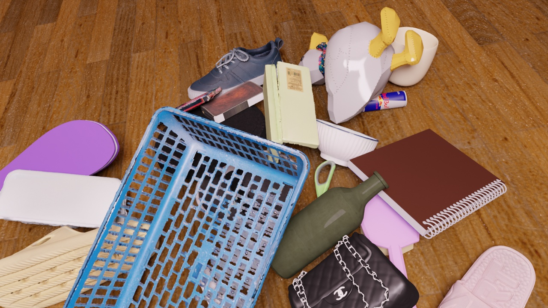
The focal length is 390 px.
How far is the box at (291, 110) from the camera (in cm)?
71.6
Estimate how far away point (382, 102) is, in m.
0.779
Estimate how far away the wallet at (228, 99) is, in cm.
79.6
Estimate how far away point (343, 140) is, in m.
0.676
